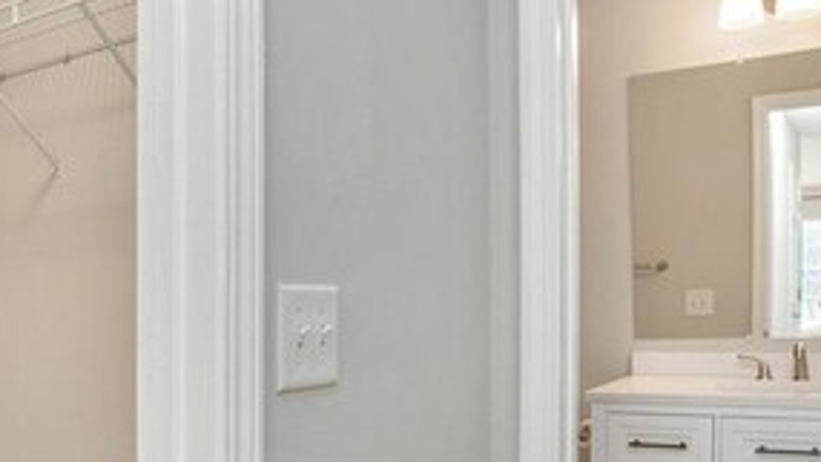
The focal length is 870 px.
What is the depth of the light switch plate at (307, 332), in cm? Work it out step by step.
Opposite edges: (308, 284), (307, 390)
Real span ≈ 13.0 cm
Span in pixels = √((308 - 307)² + (390 - 284)²) = 106 px
Depth = focal length × real span / span in pixels = 870 × 13.0 / 106 = 106.7 cm
